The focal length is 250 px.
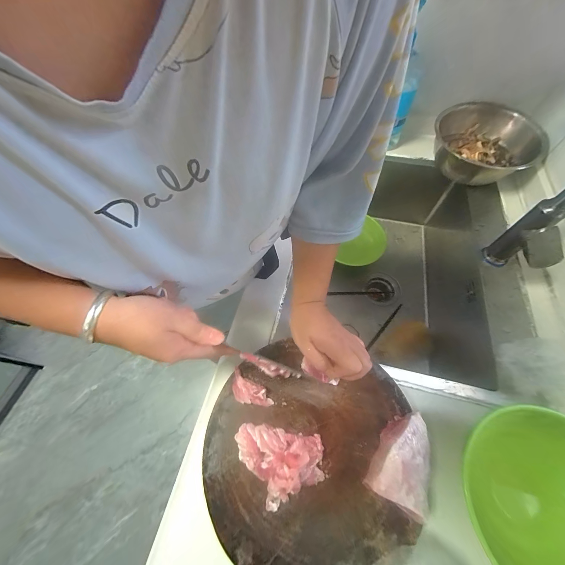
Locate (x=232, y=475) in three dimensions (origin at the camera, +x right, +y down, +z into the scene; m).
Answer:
(-0.064, 0.245, 0.312)

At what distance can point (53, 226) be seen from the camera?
178 mm

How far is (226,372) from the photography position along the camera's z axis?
40.9 centimetres

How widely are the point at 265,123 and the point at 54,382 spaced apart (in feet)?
5.149

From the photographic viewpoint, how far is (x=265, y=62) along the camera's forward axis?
0.493ft

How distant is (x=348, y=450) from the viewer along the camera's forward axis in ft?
1.060

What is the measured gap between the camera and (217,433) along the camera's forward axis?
334mm

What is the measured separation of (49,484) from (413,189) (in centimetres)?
176.4

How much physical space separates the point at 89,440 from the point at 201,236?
1.302 metres

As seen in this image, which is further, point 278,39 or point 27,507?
point 27,507

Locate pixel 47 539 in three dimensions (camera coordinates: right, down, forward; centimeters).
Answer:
(-89.0, 97.1, 92.9)

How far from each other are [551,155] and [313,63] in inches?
27.39

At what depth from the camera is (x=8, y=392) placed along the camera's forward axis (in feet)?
3.867

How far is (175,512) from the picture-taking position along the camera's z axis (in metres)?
0.322

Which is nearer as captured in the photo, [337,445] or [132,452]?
[337,445]

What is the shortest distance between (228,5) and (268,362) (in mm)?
304

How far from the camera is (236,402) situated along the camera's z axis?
0.355 meters

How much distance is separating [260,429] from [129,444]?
1083 mm

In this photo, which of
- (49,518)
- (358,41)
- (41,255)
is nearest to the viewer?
(358,41)

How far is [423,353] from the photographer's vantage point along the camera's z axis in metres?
0.595

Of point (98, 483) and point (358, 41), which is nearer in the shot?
point (358, 41)

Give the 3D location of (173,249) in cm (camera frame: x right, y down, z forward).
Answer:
(-11.2, -3.4, 25.3)

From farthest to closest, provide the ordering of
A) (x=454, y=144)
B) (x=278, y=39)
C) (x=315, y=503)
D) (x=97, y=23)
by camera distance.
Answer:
(x=454, y=144) → (x=315, y=503) → (x=278, y=39) → (x=97, y=23)
